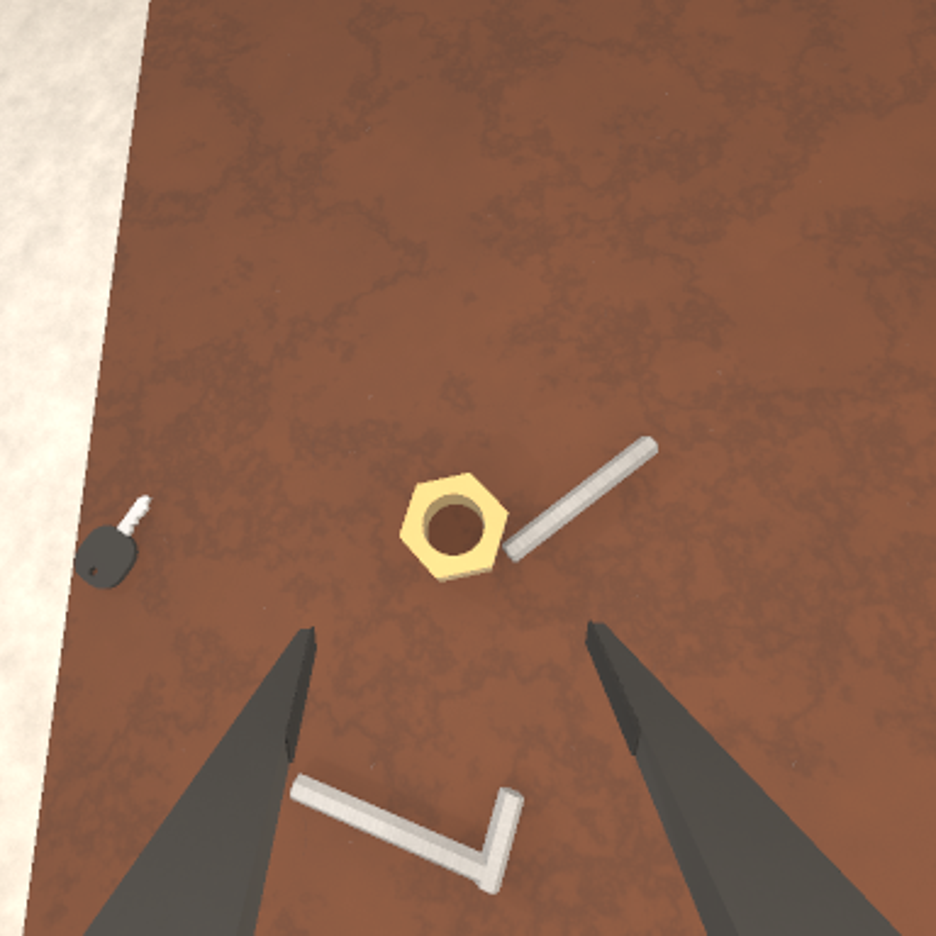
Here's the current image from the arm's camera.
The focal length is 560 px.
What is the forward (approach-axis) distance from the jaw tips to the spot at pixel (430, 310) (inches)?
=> 6 in
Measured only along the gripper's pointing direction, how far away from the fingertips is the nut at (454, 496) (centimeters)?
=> 8 cm
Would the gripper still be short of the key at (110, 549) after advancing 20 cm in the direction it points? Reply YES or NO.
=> NO
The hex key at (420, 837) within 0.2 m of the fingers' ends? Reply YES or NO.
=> YES
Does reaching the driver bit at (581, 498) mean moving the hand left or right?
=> right
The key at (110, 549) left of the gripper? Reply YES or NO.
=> YES
